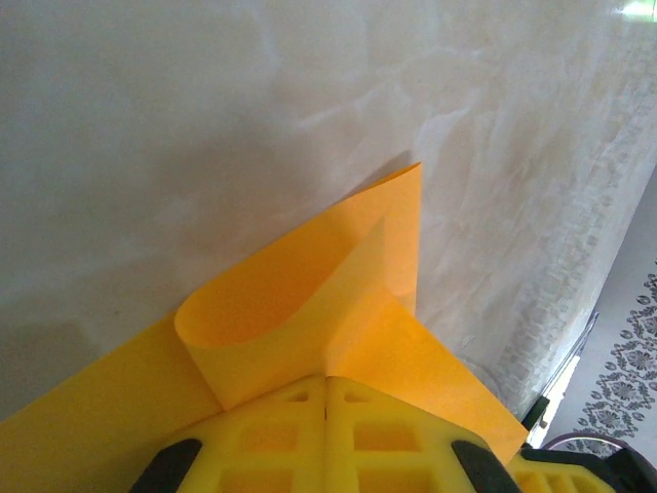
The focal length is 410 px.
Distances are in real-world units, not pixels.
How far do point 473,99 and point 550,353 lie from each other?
35.5cm

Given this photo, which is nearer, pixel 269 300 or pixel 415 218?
pixel 269 300

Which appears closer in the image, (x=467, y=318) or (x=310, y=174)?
(x=310, y=174)

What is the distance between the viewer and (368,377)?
0.322ft

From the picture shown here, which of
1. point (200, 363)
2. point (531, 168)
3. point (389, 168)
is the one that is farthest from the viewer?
point (531, 168)

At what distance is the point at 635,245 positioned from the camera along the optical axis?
533 millimetres

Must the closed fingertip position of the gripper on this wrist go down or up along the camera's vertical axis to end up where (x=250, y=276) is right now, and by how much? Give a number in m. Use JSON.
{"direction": "up", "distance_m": 0.030}

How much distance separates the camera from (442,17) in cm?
7.8

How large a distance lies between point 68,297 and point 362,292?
0.057 meters

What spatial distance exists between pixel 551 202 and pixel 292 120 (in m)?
0.166

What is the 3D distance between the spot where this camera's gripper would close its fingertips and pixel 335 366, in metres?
0.009

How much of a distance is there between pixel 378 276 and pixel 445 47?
1.97 inches

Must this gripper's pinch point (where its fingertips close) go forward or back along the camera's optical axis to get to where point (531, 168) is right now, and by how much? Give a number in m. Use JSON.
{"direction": "forward", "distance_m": 0.054}

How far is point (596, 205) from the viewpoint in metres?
0.273

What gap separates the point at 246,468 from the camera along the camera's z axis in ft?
0.194

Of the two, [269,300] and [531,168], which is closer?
[269,300]

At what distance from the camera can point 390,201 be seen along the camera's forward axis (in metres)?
0.086

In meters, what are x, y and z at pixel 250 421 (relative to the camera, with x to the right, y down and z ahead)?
(-0.013, 0.030, 0.071)

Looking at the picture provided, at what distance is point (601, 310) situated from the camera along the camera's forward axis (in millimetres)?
584

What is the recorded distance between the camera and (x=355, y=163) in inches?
2.94

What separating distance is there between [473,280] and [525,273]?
2.64 inches

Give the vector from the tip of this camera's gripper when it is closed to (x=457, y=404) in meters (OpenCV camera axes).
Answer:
(0.039, 0.011, 0.025)

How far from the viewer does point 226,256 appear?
61mm

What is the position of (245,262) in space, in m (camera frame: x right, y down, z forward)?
(-0.012, 0.002, 0.064)

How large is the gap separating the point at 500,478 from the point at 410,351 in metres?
0.050

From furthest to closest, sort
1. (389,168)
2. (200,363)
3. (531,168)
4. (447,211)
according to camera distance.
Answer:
(531,168) → (447,211) → (389,168) → (200,363)

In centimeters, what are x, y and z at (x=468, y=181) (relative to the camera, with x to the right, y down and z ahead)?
(4.1, -1.9, 11.3)
